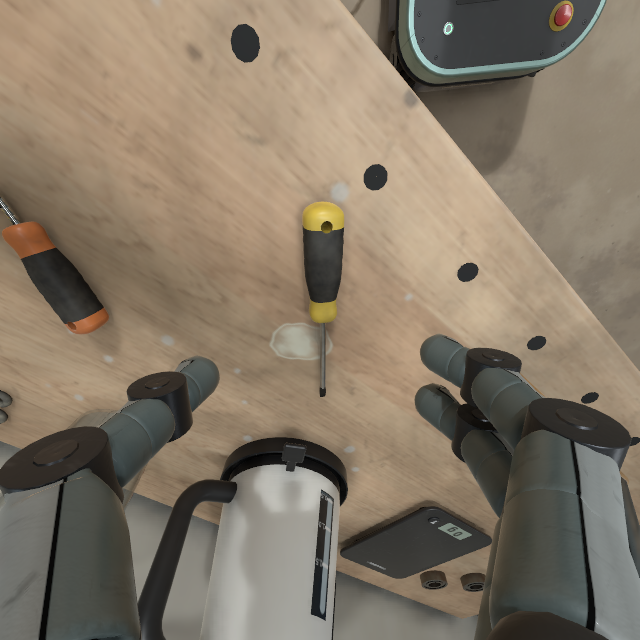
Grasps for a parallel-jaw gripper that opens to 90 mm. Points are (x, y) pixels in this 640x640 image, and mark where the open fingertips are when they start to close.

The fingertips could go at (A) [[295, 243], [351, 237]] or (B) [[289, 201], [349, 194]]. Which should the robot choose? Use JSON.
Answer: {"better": "A", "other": "off_balance"}

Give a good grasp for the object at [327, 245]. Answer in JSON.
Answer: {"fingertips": [[292, 263], [353, 264]]}

